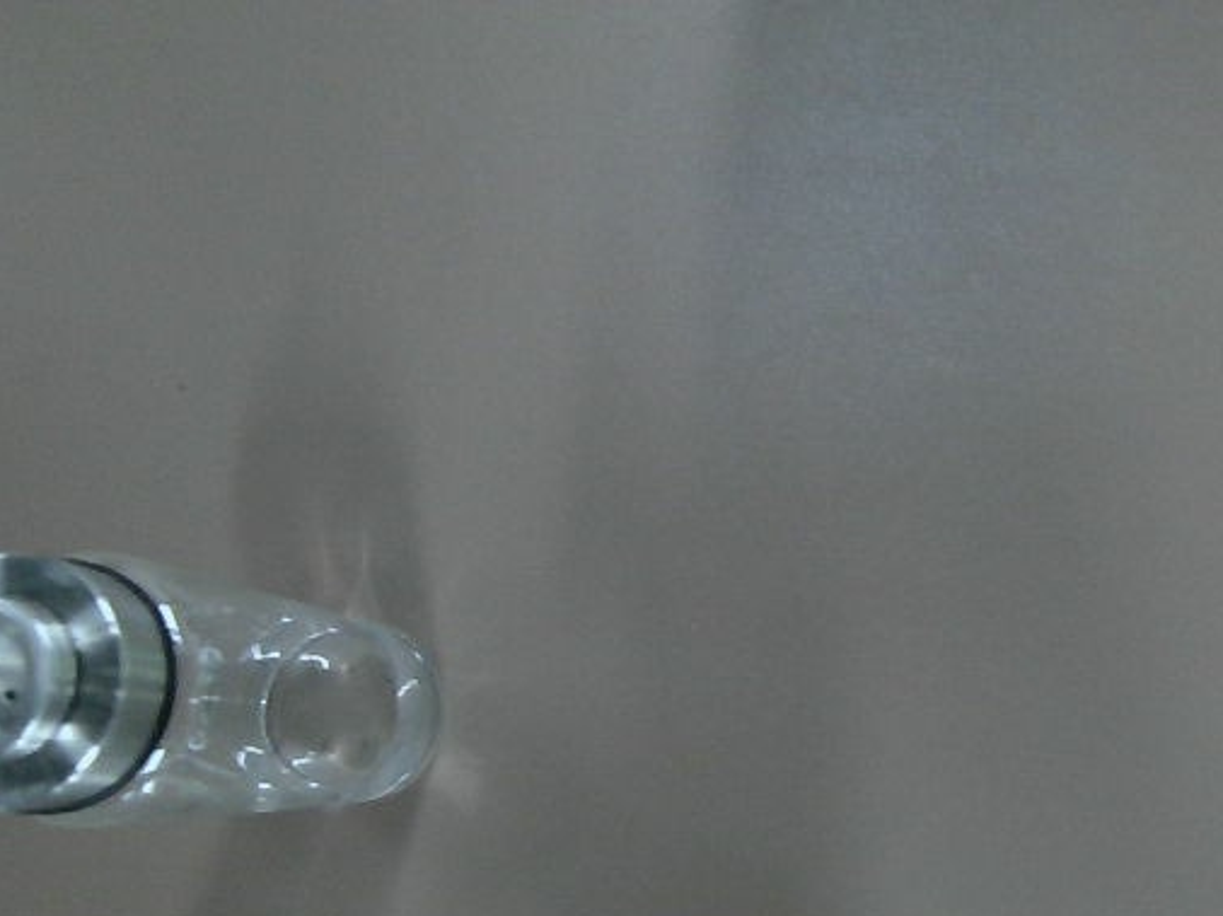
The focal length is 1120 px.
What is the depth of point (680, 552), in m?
0.378
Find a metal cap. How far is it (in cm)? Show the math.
Position in the image: (61, 641)
Edge pixels: (65, 561), (65, 810)
Size in pixels = 810 - 561 = 249 px
Real size ~ 5.2 cm
Distance = focal length * real size / size in pixels = 1120 * 5.2 / 249 = 23.4 cm
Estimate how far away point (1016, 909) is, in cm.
35.4
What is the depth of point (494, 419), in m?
0.389
